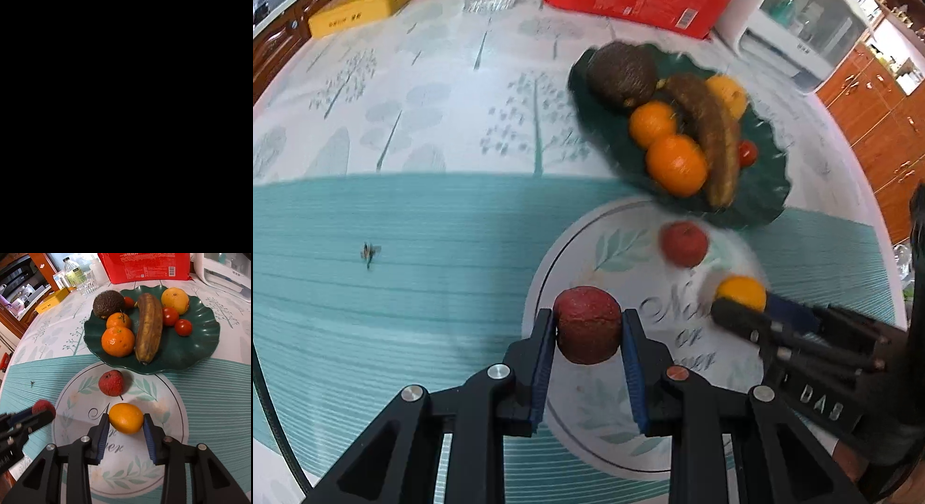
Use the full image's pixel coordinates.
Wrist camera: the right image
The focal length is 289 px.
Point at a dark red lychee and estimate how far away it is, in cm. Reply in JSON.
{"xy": [588, 324], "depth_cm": 10.7}
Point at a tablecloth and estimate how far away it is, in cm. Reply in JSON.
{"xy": [350, 285], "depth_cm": 14.2}
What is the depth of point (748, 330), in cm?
13.1
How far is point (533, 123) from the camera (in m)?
0.220
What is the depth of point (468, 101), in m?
0.217
